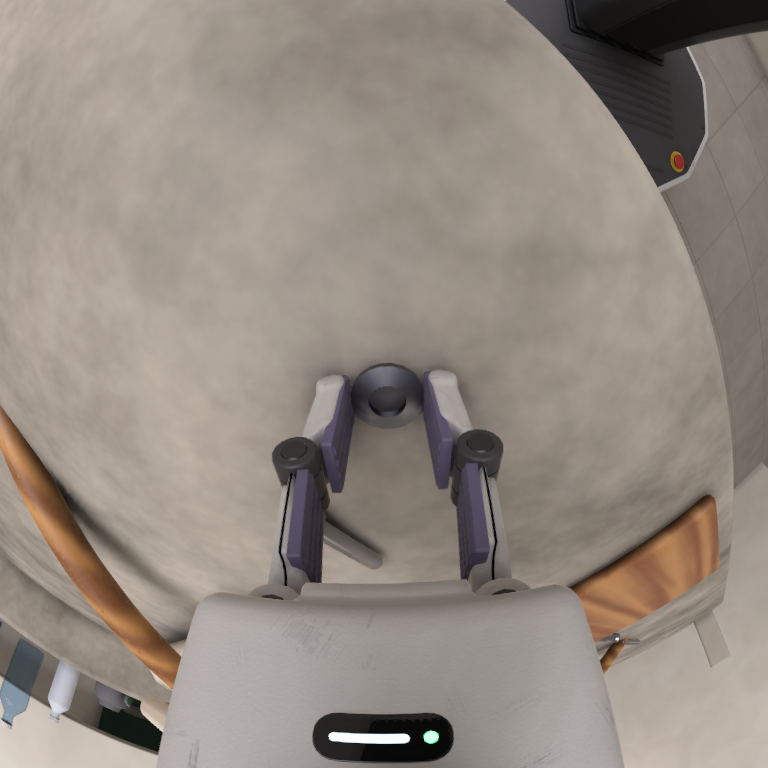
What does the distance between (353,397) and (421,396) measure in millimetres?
29

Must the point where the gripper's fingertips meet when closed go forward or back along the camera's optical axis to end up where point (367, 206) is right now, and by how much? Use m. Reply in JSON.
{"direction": "back", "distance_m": 0.028}

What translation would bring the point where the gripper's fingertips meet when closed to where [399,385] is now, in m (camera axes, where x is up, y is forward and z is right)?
(0.013, 0.004, 0.005)

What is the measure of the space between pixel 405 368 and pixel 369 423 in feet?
0.10

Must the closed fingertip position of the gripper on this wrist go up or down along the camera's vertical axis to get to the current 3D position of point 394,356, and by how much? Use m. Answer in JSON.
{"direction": "up", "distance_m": 0.024}

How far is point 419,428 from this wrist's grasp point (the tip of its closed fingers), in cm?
2.8

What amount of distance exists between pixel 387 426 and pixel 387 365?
0.03 m

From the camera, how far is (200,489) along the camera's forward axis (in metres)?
0.19

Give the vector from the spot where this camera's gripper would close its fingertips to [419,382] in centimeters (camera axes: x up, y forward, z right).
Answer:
(1.4, 0.5, 1.3)

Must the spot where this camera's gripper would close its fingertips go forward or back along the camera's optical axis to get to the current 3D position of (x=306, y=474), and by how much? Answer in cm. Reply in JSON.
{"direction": "back", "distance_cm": 4.2}

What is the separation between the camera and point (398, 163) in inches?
3.92

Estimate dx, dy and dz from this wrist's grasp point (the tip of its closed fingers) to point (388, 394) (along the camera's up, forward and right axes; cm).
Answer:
(0.9, 1.2, 0.0)

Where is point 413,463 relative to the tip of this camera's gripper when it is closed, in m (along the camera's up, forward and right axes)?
(-0.027, 0.034, 0.013)

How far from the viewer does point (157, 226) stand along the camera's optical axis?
4.21 inches

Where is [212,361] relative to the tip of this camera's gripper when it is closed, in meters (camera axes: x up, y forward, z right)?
(0.023, 0.004, -0.078)

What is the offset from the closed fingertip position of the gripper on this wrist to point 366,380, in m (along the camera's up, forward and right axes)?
(0.015, 0.004, -0.009)

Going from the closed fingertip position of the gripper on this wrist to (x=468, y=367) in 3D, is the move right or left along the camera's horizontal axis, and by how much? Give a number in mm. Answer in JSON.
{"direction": "right", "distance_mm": 34}

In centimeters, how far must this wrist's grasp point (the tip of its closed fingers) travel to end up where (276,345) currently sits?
5.4

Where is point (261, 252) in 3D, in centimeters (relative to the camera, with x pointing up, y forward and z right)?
(4.9, 11.6, -4.5)

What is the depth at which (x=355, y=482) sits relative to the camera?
0.18 m
